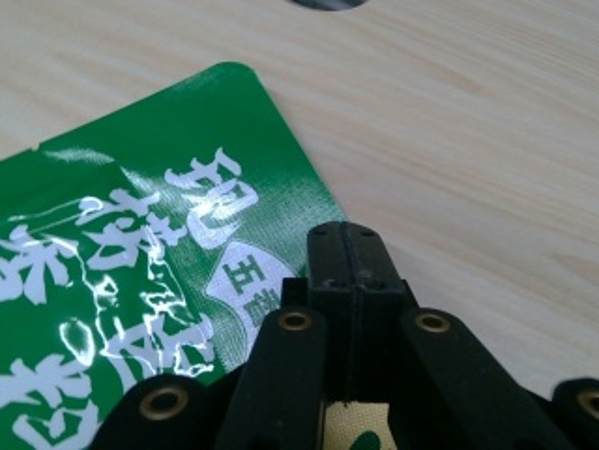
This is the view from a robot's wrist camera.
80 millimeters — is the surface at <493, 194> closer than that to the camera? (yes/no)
no
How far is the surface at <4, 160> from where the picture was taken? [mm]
Roughly 116 millimeters.
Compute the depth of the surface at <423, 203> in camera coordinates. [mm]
Its depth is about 128 millimeters.
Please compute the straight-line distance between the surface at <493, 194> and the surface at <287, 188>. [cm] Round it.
roughly 7 centimeters
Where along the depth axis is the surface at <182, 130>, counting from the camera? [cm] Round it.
The camera is 12 centimeters from the surface at <182, 130>.
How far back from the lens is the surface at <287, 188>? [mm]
112 millimeters or so.
